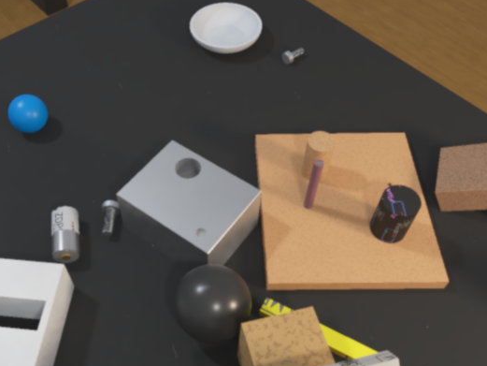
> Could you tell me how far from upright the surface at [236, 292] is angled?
53 deg
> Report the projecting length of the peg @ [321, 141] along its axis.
1.9 in
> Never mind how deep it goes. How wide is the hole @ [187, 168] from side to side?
1.0 in
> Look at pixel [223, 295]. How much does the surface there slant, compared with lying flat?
21 deg
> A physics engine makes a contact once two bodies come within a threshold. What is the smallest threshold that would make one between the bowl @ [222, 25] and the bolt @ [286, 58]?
1.5 in
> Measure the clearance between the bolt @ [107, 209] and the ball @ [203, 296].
3.9 in
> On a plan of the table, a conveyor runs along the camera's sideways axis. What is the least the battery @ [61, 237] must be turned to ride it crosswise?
16 deg
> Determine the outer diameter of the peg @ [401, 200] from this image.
1.4 in
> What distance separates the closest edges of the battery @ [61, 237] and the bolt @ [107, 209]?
0.9 in
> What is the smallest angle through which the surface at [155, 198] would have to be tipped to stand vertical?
90 deg
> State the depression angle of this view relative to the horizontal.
53 deg
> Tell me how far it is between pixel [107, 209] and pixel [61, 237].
2.3 in
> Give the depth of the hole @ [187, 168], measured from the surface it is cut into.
0.8 in
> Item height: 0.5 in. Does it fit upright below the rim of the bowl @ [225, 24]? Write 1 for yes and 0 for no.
1
